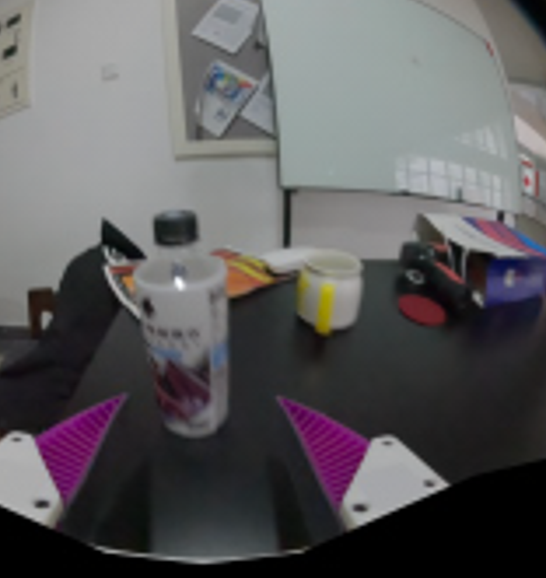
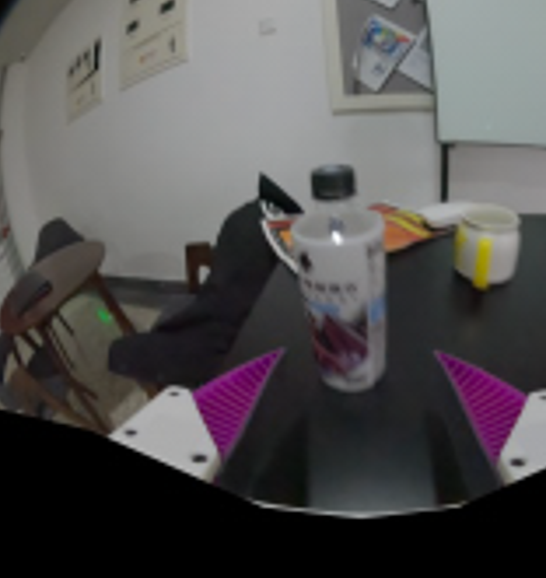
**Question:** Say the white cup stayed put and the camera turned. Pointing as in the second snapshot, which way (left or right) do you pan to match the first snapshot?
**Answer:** right

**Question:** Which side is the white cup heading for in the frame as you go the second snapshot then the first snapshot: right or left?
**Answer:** left

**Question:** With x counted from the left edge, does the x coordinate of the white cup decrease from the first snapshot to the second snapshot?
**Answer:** no

